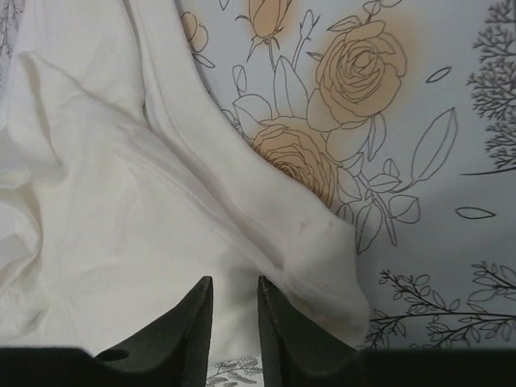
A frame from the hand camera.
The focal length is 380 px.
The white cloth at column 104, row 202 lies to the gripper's left.
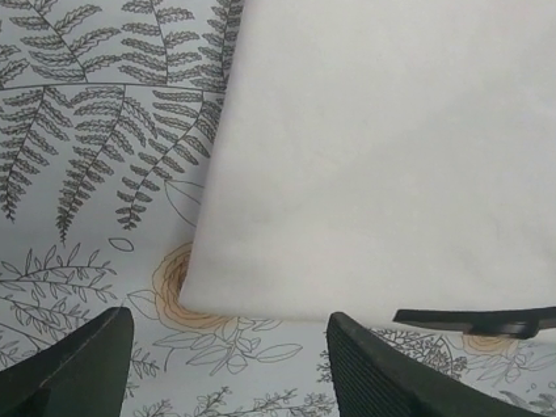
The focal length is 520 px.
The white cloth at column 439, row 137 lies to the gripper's right.
